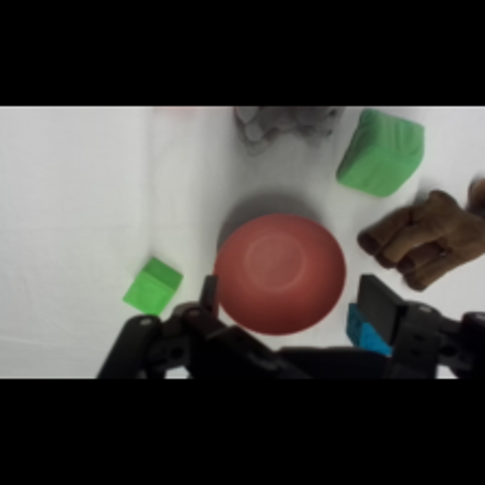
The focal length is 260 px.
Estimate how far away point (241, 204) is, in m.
0.380
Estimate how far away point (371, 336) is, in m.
0.368
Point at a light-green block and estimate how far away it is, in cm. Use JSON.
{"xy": [384, 152], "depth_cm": 31.0}
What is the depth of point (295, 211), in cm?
38.1
